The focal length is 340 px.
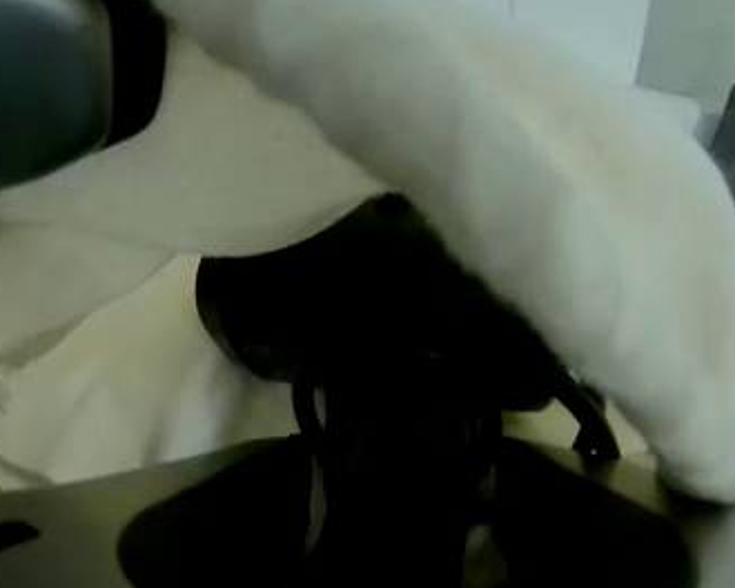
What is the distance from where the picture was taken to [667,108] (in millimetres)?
167

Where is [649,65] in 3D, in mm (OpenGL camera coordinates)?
(219, 180, -179)

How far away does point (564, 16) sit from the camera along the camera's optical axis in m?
0.162

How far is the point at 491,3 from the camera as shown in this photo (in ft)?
0.570

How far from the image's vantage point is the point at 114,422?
0.402 ft

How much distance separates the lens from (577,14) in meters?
0.157

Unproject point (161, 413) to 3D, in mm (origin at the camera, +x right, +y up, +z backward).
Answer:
(-84, -49, -125)

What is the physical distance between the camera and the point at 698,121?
0.513 feet

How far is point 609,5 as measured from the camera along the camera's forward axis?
0.144 metres

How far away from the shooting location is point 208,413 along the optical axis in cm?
12.7

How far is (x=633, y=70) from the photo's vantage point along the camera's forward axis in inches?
6.63

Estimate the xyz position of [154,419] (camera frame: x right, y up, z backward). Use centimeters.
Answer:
(-8.6, -5.1, -12.3)
